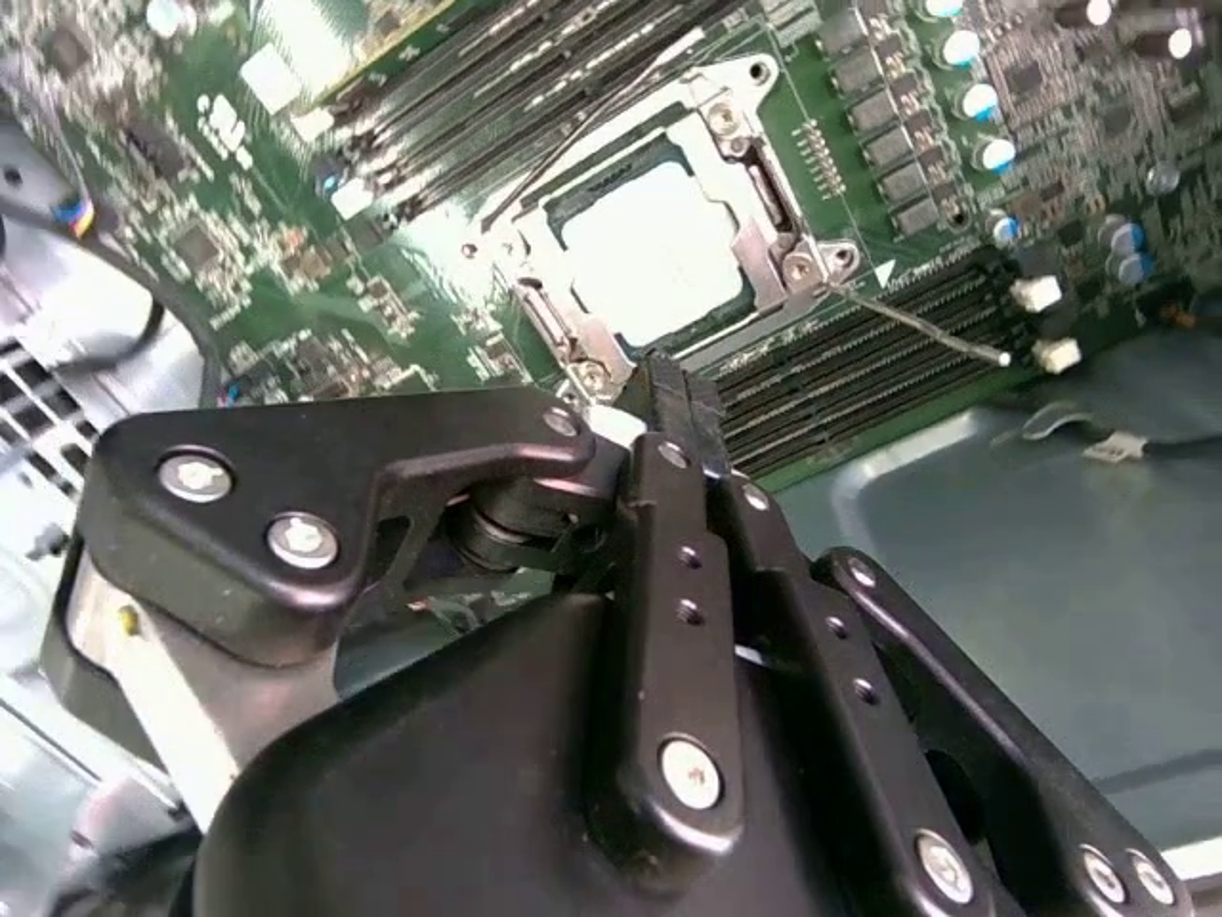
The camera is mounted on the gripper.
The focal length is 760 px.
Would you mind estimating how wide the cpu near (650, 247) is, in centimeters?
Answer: 4.7
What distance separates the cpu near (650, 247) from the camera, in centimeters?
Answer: 21.3
